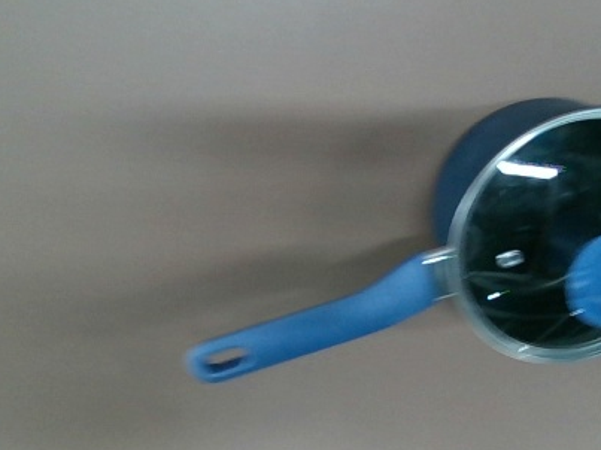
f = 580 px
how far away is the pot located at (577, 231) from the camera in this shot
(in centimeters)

The camera is 34.0 cm from the pot located at (577, 231).

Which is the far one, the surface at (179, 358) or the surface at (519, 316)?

The surface at (179, 358), it's more distant.

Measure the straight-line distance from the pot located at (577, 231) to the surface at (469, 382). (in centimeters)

About 19.7 cm.

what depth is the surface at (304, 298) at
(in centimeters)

Around 45.3 cm.

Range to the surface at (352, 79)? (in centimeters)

I'd estimate 39.9 cm.

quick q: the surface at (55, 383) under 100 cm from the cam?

yes

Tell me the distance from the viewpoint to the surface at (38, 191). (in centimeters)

It's about 41.6 cm away.

